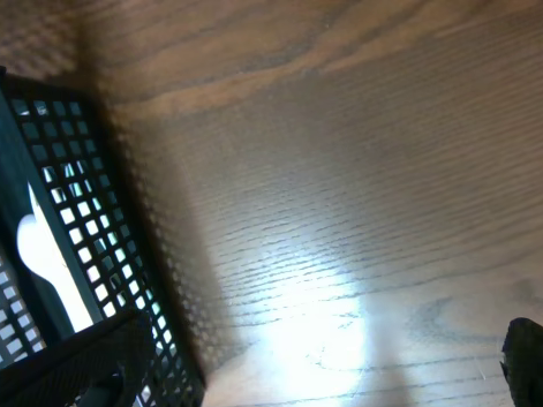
the black basket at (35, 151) L/R of the jaws: Left.
Up/down to aim the fingers at the black basket (camera frame): Up.
the black basket along-axis offset from the gripper tips: 11 centimetres.
